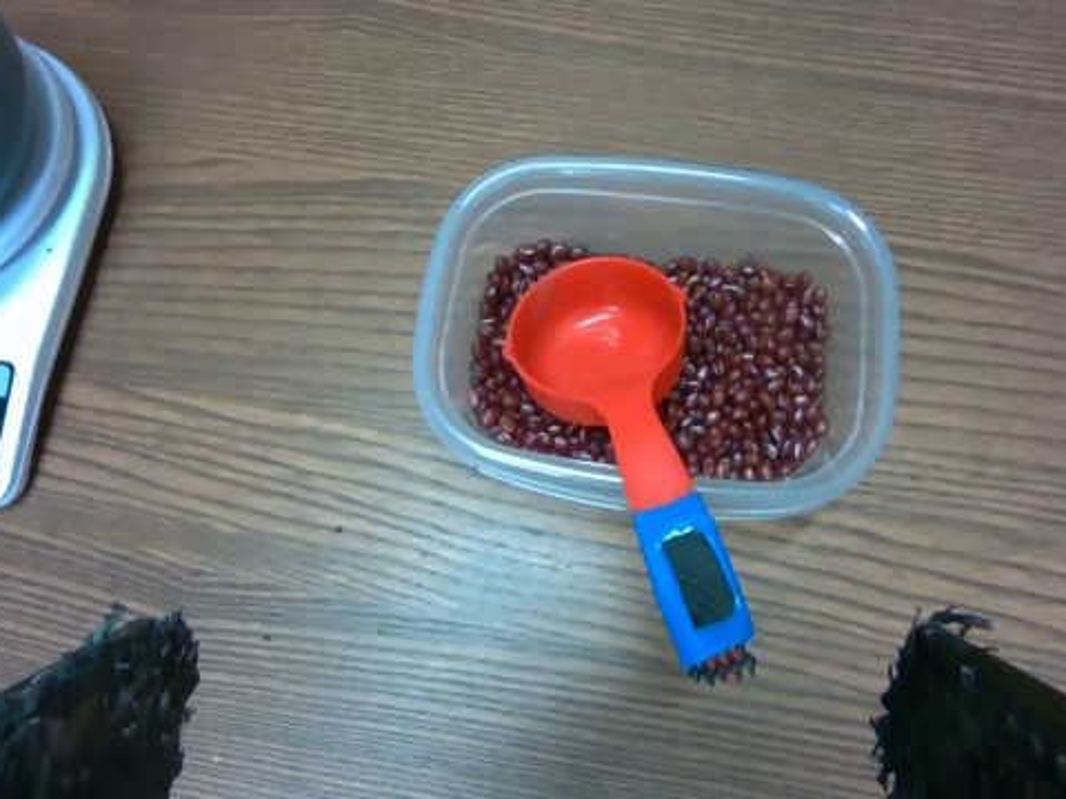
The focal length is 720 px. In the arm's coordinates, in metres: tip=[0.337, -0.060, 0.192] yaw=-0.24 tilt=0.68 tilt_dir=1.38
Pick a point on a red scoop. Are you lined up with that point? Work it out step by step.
Red scoop: pixel (596, 320)
Where the gripper would land if lowered vertically: (570, 607)
Error right in the image ~ 0.010 m
Error up in the image ~ 0.109 m
Image right, in the arm's axes = (cos(yaw), sin(yaw)) = (cos(-0.24), sin(-0.24)) = (0.971, -0.238)
Image up, in the arm's axes = (-sin(yaw), cos(yaw)) = (0.238, 0.971)
Move = error right * image right + error up * image up = 0.010 * (0.971, -0.238) + 0.109 * (0.238, 0.971) = (0.036, 0.103) m
Target = tip + move = (0.337, -0.060) + (0.036, 0.103) = (0.373, 0.043) m
Length of the move = sqrt(0.036**2 + 0.103**2) = 0.109 m
Lined up (within 0.02 m)? 0.109 >= 0.02, so no
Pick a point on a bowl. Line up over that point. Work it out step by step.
Bowl: pixel (651, 209)
Where the gripper would land if lowered vertically: (570, 607)
Error right in the image ~ 0.031 m
Error up in the image ~ 0.143 m
Image right, in the arm's axes = (cos(yaw), sin(yaw)) = (cos(-0.24), sin(-0.24)) = (0.971, -0.238)
Image up, in the arm's axes = (-sin(yaw), cos(yaw)) = (0.238, 0.971)
Move = error right * image right + error up * image up = 0.031 * (0.971, -0.238) + 0.143 * (0.238, 0.971) = (0.064, 0.131) m
Target = tip + move = (0.337, -0.060) + (0.064, 0.131) = (0.401, 0.071) m
Length of the move = sqrt(0.064**2 + 0.131**2) = 0.146 m
Lined up before the move (within 0.02 m)? 0.146 >= 0.02, so no
